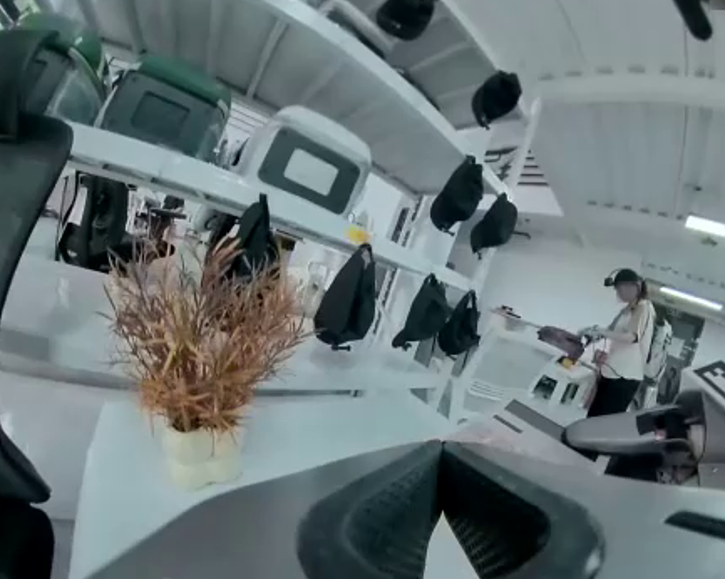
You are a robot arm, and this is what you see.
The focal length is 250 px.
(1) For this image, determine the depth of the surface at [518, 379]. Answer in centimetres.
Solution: around 108.3 cm
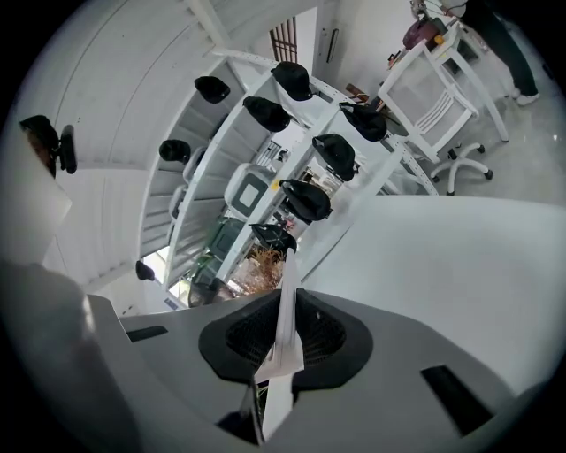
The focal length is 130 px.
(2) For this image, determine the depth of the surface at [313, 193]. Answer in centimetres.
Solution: around 59.6 cm
